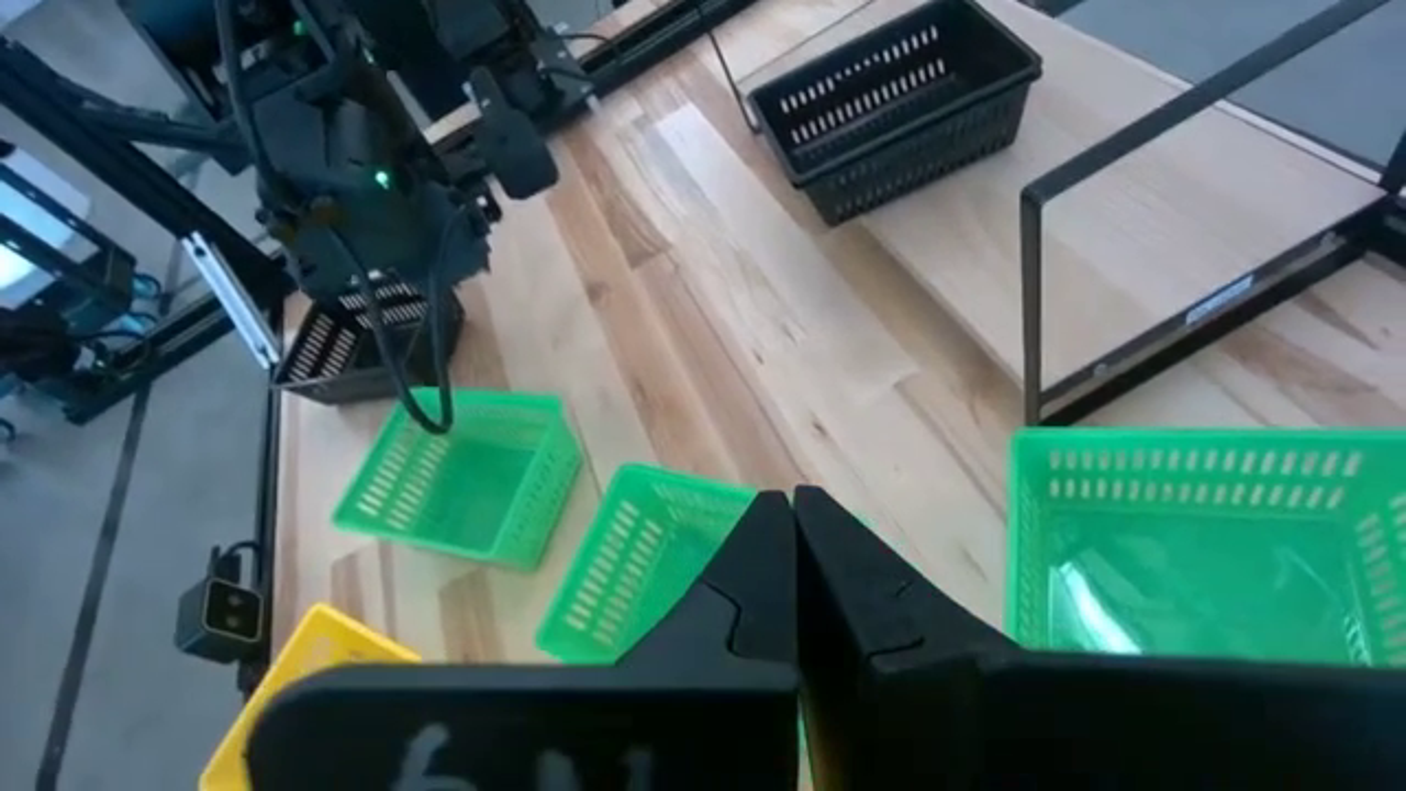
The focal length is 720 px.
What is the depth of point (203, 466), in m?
2.38
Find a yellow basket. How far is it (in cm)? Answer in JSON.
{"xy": [330, 640], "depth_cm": 44.2}
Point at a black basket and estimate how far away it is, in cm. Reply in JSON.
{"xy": [925, 64], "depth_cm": 49.4}
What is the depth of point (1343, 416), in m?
0.34
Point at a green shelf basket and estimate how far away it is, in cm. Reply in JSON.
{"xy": [1209, 541], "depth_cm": 33.2}
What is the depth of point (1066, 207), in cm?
41.5
